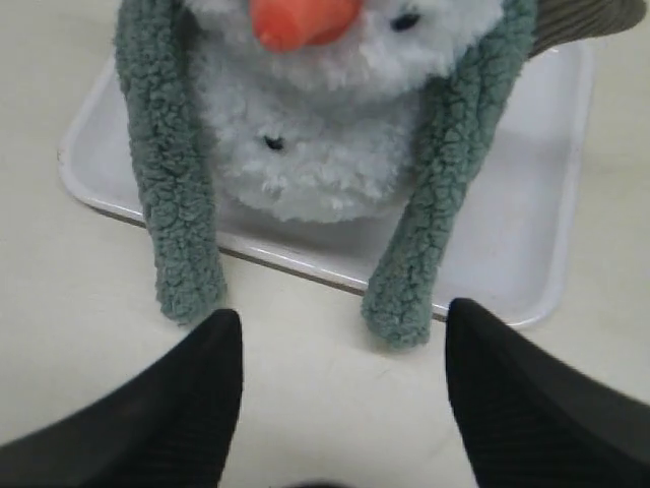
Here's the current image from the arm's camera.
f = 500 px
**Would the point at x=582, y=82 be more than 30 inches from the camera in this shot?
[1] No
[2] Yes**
1

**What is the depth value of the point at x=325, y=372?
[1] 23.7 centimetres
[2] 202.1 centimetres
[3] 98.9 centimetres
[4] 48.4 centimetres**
1

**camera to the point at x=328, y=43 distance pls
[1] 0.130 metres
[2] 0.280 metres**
1

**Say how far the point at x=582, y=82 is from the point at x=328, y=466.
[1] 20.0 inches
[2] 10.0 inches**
2

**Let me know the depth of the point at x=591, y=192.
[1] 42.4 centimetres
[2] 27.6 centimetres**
2

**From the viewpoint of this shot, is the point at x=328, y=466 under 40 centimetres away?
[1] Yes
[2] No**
1

